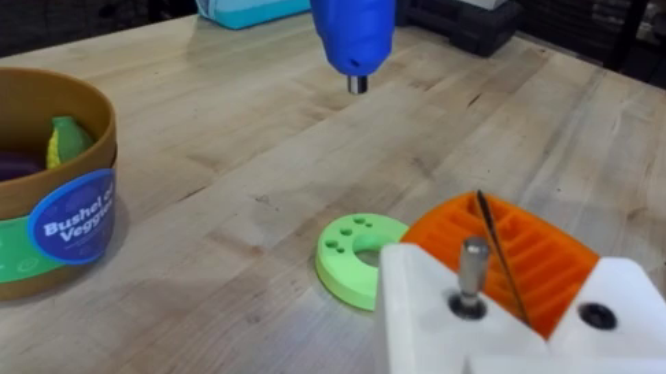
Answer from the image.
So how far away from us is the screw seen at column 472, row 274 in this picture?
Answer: From where the picture was taken, the screw seen at column 472, row 274 is about 4.2 in away.
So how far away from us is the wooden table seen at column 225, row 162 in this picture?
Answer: From where the picture was taken, the wooden table seen at column 225, row 162 is about 17.7 in away.
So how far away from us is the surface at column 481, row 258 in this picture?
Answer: From where the picture was taken, the surface at column 481, row 258 is about 4.1 in away.
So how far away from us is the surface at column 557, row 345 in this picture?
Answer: From where the picture was taken, the surface at column 557, row 345 is about 3.9 in away.
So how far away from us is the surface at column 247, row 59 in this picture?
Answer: From where the picture was taken, the surface at column 247, row 59 is about 24.2 in away.
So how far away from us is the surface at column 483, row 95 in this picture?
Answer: From where the picture was taken, the surface at column 483, row 95 is about 25.1 in away.
